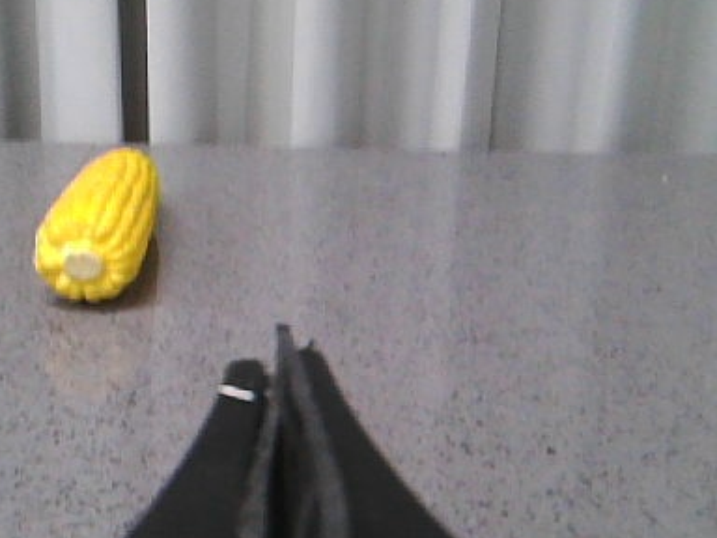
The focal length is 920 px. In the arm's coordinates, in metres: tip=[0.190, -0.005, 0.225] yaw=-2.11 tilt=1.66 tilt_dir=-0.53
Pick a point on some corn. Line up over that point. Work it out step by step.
Corn: at (98, 225)
Going straight down, the gripper lands: below the image
Offset right in the image ≈ -0.086 m
Offset up in the image ≈ 0.302 m
Image right, in the arm's axes = (cos(yaw), sin(yaw)) = (cos(-2.11), sin(-2.11)) = (-0.513, -0.858)
Image up, in the arm's axes = (-sin(yaw), cos(yaw)) = (0.858, -0.513)
Move = offset right × image right + offset up × image up = -0.086 × (-0.513, -0.858) + 0.302 × (0.858, -0.513) = (0.303, -0.081) m
Target = tip + move = (0.190, -0.005) + (0.303, -0.081) = (0.493, -0.086) m
Length of the move = √(0.303² + (-0.081)²) = 0.314 m
Lined up to begin with (within 0.02 m)? 0.314 ≥ 0.02, so no
